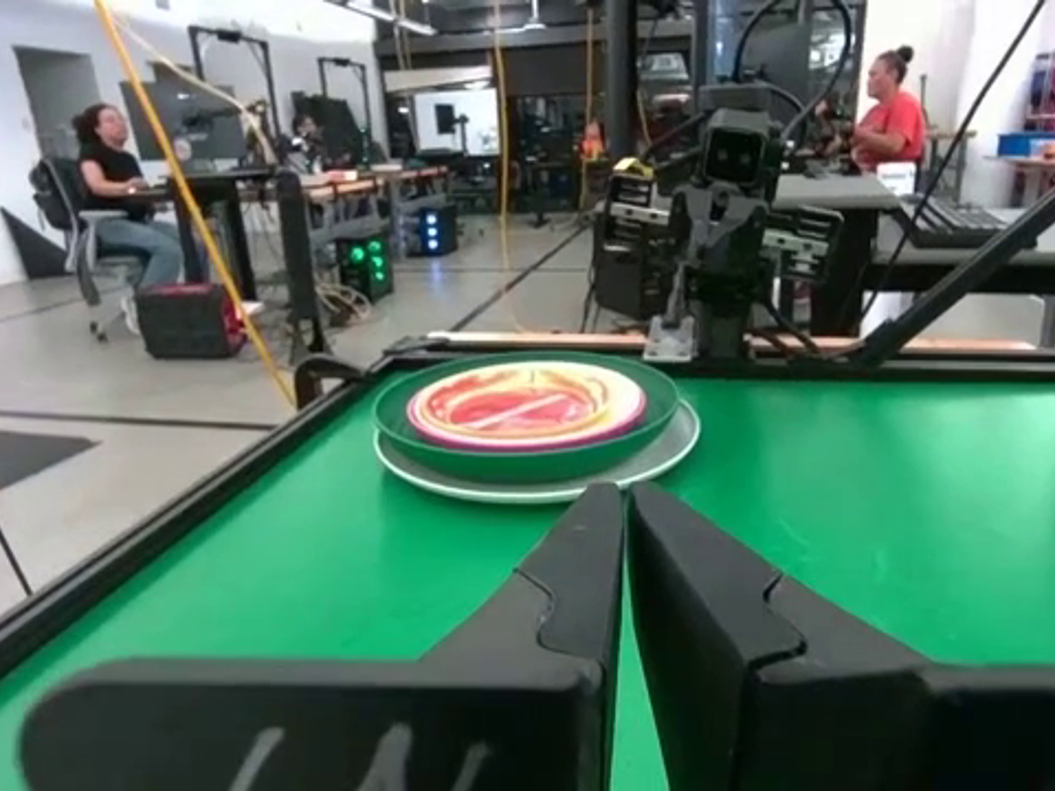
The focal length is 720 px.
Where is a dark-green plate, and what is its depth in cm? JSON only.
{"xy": [568, 462], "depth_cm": 49.8}
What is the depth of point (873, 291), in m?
1.053
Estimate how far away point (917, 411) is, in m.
0.621
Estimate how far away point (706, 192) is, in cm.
55.1
